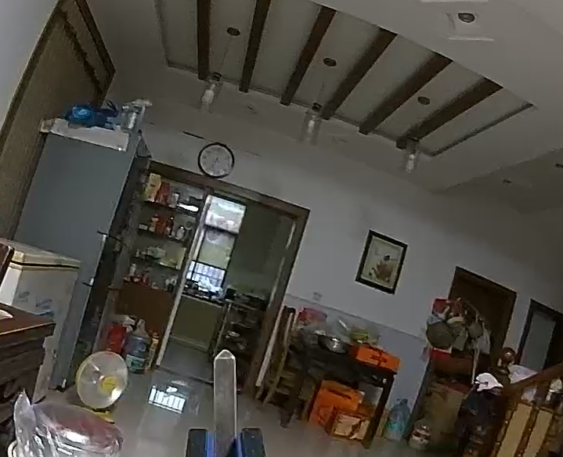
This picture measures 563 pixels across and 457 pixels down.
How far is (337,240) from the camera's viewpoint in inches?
202.75

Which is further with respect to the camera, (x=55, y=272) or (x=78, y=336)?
(x=78, y=336)

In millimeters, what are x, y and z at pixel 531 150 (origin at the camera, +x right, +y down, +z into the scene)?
(2064, -719, 3577)

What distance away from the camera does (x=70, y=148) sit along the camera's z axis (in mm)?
3016

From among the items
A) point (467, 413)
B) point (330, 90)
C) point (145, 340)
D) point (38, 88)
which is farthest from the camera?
point (145, 340)

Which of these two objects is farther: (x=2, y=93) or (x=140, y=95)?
(x=140, y=95)

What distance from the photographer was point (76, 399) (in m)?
2.646

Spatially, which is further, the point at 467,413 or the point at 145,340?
the point at 145,340

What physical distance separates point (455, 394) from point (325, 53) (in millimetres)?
3704

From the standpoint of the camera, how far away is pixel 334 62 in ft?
11.448

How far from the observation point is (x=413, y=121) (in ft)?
13.372

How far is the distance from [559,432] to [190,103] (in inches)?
179.69

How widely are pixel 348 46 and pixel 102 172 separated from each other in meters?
1.887

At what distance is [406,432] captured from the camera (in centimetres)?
483.2

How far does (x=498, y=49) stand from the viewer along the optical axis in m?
2.514

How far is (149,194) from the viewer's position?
4.963m

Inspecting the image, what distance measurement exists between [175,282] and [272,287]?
1043 millimetres

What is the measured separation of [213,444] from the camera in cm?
10.7

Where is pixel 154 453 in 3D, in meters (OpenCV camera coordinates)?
(-0.702, 1.257, 2.423)

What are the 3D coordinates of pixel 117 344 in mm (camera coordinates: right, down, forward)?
(-1525, 1066, 4213)

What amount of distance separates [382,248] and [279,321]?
4.569 ft

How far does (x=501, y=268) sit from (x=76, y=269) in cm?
480.7

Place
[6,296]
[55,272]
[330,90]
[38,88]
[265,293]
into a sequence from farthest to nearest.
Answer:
[265,293] → [330,90] → [38,88] → [55,272] → [6,296]
